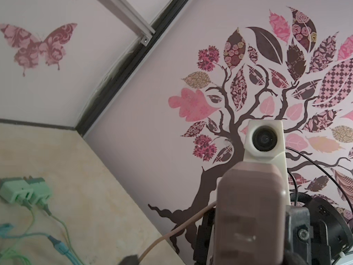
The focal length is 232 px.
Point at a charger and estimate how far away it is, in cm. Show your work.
Location: (248, 227)
Edge pixels: (214, 225), (284, 229)
Span in the image = sqrt((284 - 214)^2 + (229 - 225)^2) = 70 px
True span ≈ 2.7 cm
Distance from the camera = focal length * true span / span in the image = 232 * 2.7 / 70 = 8.9 cm
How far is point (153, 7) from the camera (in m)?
0.785
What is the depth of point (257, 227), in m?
0.091
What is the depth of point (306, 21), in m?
0.733
